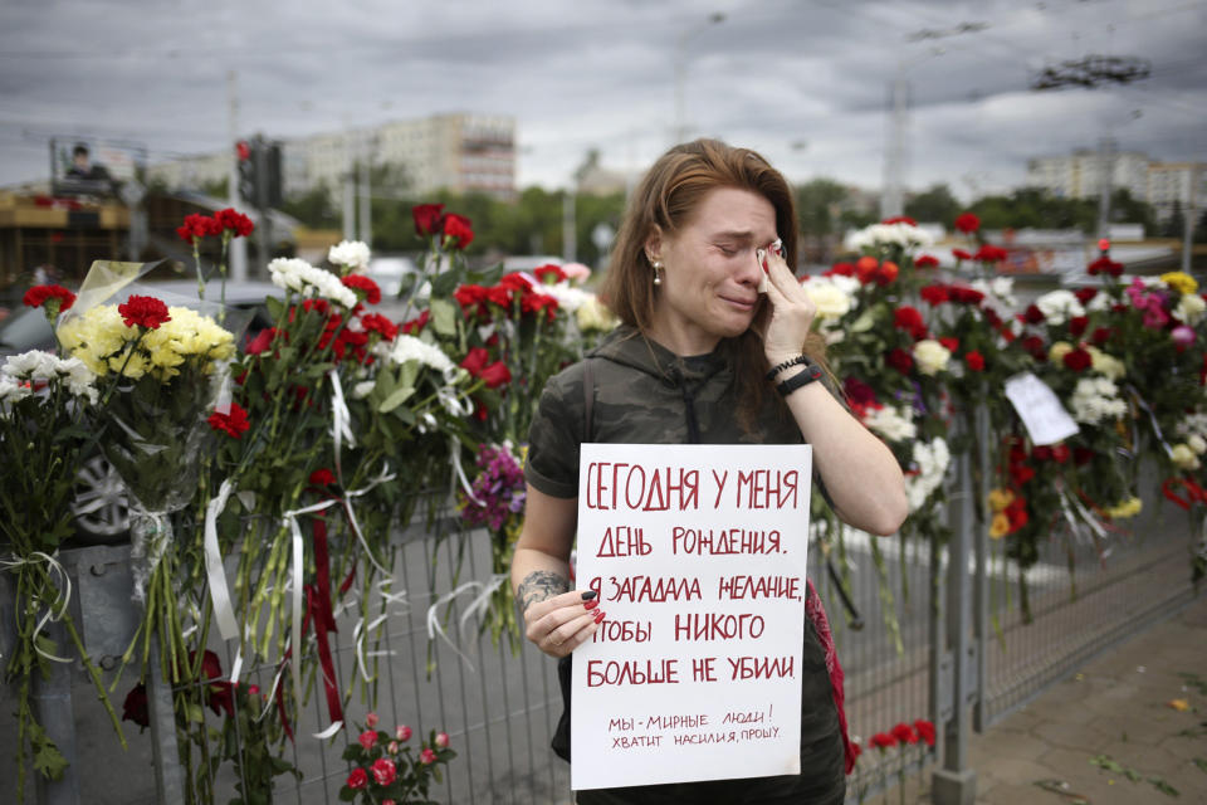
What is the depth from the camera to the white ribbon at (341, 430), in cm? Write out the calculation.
Edge pixels: (330, 371), (342, 475)
Real span across the line of sight: about 25.0 cm
Apparent span = sqrt((342 - 330)^2 + (475 - 371)^2) = 105 px
Focal length: about 900 px
Depth = focal length * real span / apparent span = 900 * 25.0 / 105 = 214.3 cm
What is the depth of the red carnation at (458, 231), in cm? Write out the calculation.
Edge pixels: (457, 213), (457, 250)
Real span across the line of sight: about 10.5 cm
Apparent span = 250 - 213 = 37 px
Depth = focal length * real span / apparent span = 900 * 10.5 / 37 = 255.4 cm
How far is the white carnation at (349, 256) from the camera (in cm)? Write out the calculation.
Edge pixels: (327, 256), (371, 256)
Real span across the line of sight: about 11.7 cm
Apparent span = 371 - 327 = 44 px
Depth = focal length * real span / apparent span = 900 * 11.7 / 44 = 239.3 cm
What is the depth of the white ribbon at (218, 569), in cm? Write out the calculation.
Edge pixels: (221, 484), (229, 640)
Real span across the line of sight: about 33.4 cm
Apparent span = sqrt((229 - 221)^2 + (640 - 484)^2) = 156 px
Depth = focal length * real span / apparent span = 900 * 33.4 / 156 = 192.7 cm
